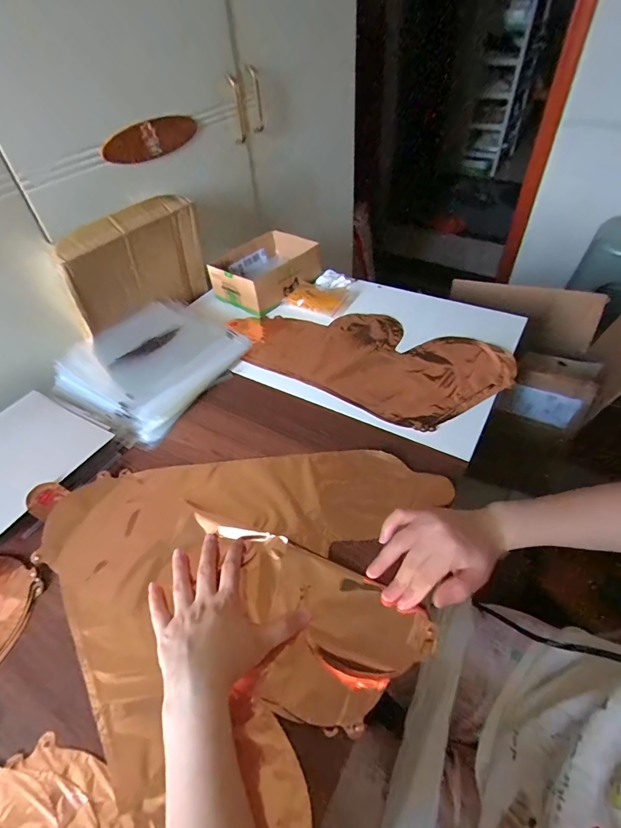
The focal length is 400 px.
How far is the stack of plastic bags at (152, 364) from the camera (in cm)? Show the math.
Edges: (198, 312), (93, 419)
Real size ~ 23.6 cm
Apparent size = sqrt((198 - 93)**2 + (419 - 312)**2) = 150 px
Depth = focal length * real size / apparent size = 400 * 23.6 / 150 = 62.9 cm
